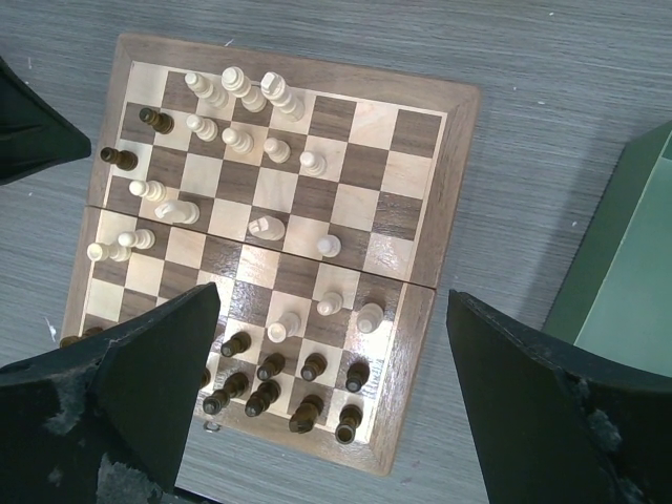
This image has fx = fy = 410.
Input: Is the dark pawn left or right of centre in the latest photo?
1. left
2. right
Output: 1
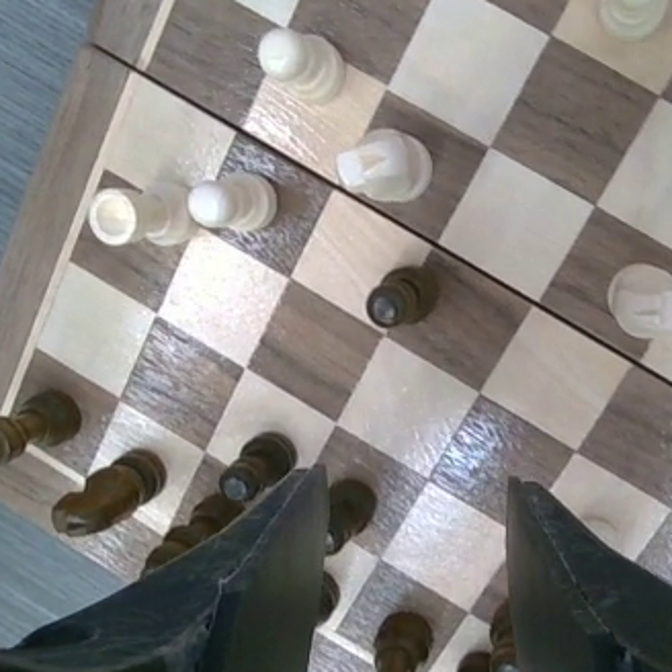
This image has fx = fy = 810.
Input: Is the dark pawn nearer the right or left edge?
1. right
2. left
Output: 2
